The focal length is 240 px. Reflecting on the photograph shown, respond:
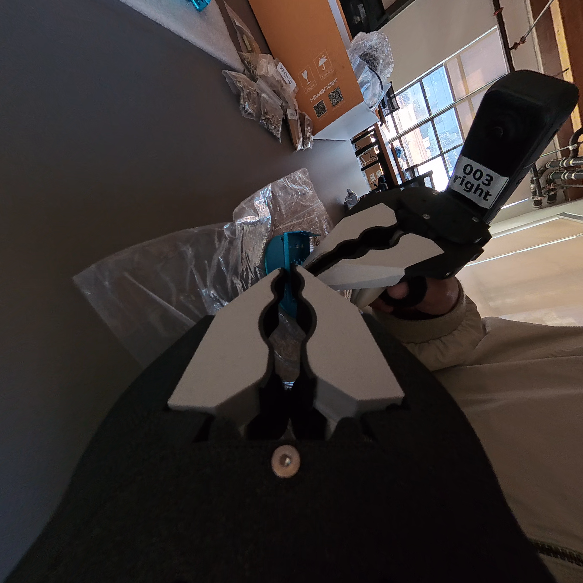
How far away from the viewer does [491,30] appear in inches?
166.79

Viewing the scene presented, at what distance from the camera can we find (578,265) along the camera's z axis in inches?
108.19

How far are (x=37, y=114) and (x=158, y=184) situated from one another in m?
0.05

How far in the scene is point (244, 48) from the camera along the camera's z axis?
0.27 meters

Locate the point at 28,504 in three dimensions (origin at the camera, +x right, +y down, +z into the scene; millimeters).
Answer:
(-75, 61, 69)

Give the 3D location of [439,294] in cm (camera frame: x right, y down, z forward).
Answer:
(13.4, 0.3, 22.2)

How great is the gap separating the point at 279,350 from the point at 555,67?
6679mm

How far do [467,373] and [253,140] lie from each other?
13.07 inches

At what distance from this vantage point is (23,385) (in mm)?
75

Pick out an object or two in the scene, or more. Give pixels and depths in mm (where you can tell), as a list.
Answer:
- blue disc [272,252]: 199 mm
- clear plastic bag [164,281]
- orange cardboard box [302,63]: 324 mm
- dark grey table [94,158]: 110 mm
- blue perforated bracket [296,244]: 156 mm

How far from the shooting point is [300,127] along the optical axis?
12.28 inches

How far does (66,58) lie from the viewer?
11.1cm

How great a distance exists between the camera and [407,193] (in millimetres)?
207

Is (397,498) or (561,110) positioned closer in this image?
(397,498)

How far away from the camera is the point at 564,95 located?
13.0 centimetres

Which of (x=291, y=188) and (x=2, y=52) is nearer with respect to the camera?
(x=2, y=52)

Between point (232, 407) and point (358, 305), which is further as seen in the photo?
point (358, 305)

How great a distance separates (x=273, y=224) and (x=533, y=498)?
287 mm
